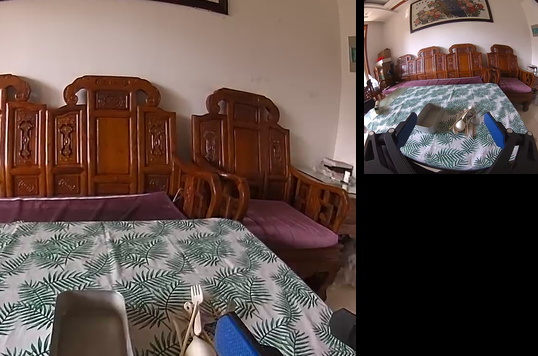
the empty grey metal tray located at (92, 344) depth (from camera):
0.42 m
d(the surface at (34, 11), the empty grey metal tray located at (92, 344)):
1.67 m
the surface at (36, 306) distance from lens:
0.48 m
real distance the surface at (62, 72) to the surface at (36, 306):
1.35 m
